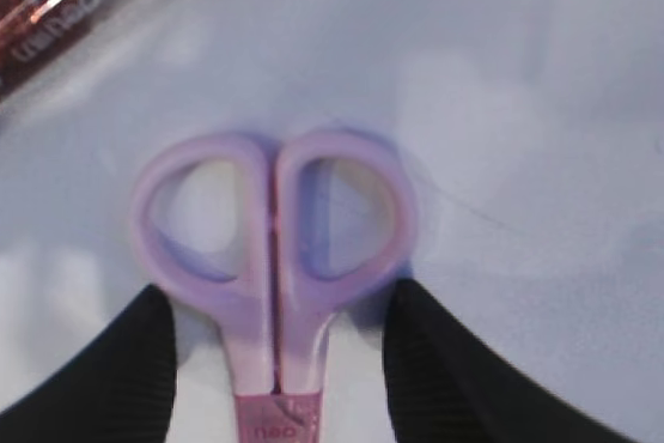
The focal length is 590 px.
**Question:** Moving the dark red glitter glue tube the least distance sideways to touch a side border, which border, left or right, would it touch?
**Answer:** left

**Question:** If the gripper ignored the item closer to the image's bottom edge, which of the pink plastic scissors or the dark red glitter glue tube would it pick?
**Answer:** the dark red glitter glue tube

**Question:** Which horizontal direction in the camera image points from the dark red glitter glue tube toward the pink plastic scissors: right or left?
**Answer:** right

